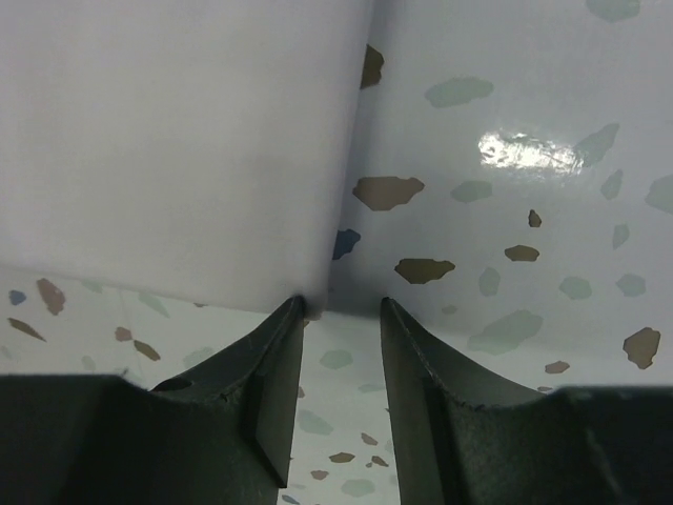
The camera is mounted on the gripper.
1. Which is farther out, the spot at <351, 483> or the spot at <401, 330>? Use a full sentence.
Ranking the spot at <351, 483> and the spot at <401, 330> by depth, the farther comes out as the spot at <351, 483>.
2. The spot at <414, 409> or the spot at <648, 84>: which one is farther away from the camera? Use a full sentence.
Of the spot at <414, 409> and the spot at <648, 84>, the one sitting further away is the spot at <648, 84>.
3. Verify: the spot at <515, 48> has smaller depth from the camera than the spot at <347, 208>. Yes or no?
Yes.
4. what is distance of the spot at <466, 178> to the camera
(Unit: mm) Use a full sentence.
From the lens, the spot at <466, 178> is about 120 millimetres away.
